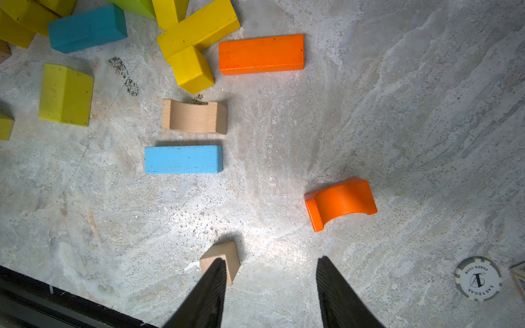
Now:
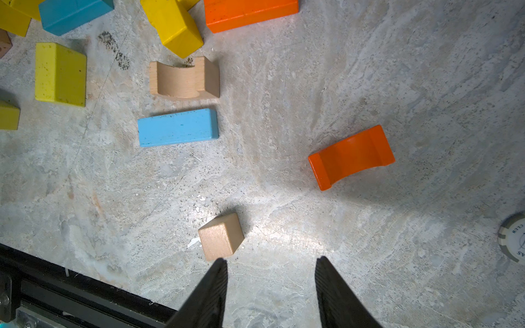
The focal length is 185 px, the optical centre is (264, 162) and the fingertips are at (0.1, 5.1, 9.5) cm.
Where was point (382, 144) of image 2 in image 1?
[367, 195]
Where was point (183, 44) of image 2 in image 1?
[197, 85]
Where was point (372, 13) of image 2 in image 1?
[365, 80]
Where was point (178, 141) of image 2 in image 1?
[184, 172]
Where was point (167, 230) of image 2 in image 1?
[164, 253]
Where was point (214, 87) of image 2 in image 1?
[223, 126]
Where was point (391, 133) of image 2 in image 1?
[375, 182]
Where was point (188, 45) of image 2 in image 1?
[200, 86]
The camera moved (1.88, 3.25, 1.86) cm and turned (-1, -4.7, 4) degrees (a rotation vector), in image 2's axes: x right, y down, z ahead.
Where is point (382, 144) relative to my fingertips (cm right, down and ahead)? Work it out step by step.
In image 1: (367, 195)
Lens distortion: small, but non-square pixels can throw off triangulation
Estimated depth ≈ 14.2 cm
Right of the camera = (x - centre x) * depth / focal length = (382 - 264) * 14.2 / 185 = 9.1 cm
Down from the camera = (y - centre y) * depth / focal length = (144 - 162) * 14.2 / 185 = -1.4 cm
Offset = (right, down, depth) - fingertips = (9.1, -1.4, 14.2) - (0.1, 5.1, 9.5) = (9.0, -6.5, 4.7) cm
Between the fingers? no
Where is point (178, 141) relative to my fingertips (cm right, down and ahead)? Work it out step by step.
In image 1: (184, 172)
Lens distortion: small, but non-square pixels can throw off triangulation
Estimated depth ≈ 19.1 cm
Right of the camera ≈ -9.0 cm
Down from the camera ≈ -2.0 cm
Offset = (right, down, depth) - fingertips = (-9.0, -2.0, 19.1) - (0.1, 5.1, 9.5) = (-9.1, -7.1, 9.6) cm
Between the fingers? no
